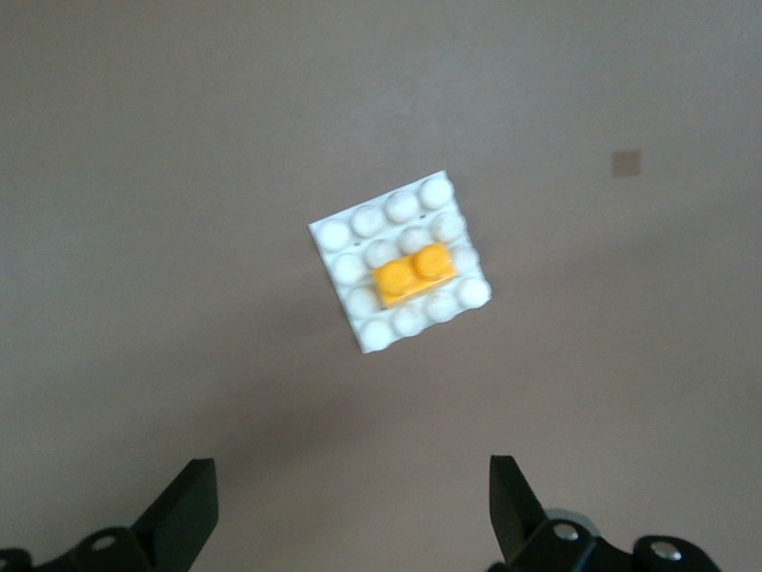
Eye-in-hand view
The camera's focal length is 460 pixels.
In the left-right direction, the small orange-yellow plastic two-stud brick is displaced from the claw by 3 centimeters to the right.
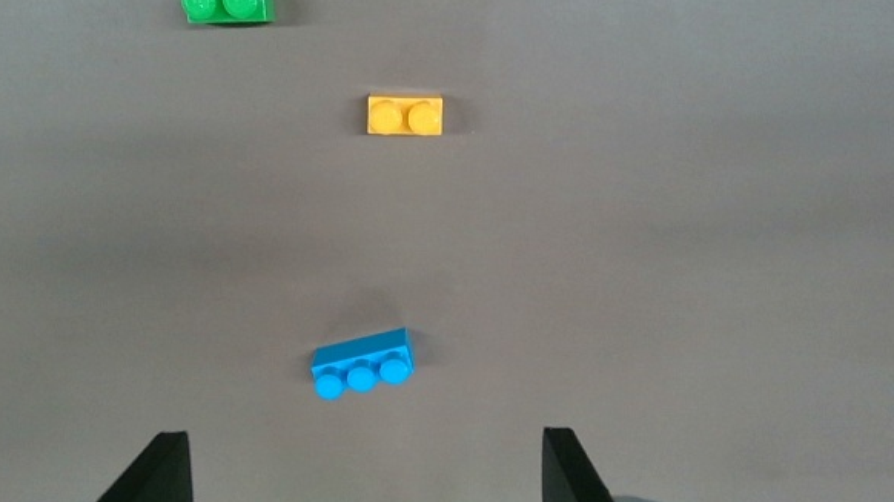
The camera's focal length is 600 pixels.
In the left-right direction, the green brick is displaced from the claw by 14 centimeters to the left.
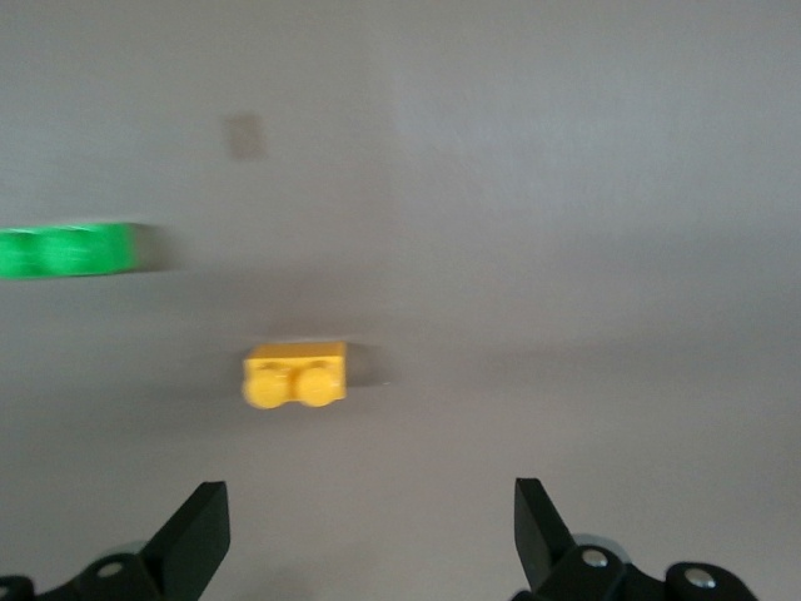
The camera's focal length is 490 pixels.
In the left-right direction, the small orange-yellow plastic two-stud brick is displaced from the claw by 6 centimeters to the left.
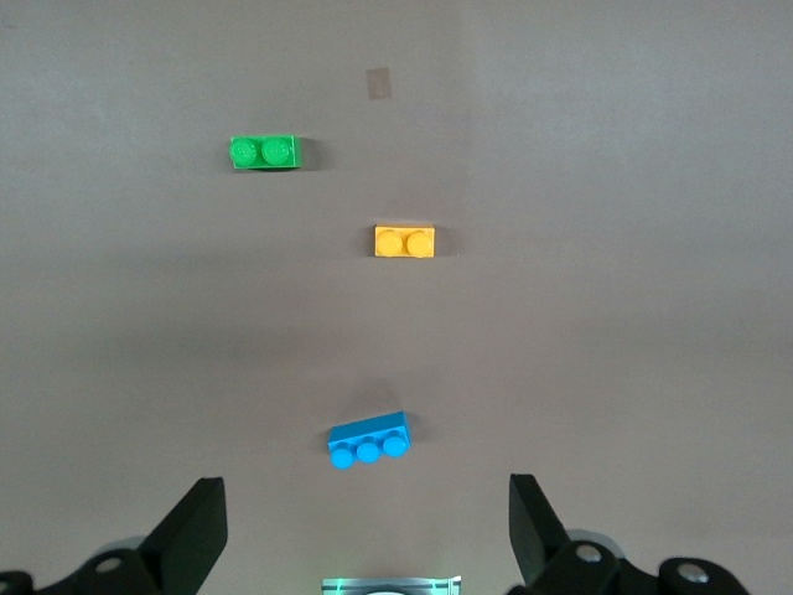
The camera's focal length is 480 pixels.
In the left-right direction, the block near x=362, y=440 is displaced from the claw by 4 centimeters to the left.
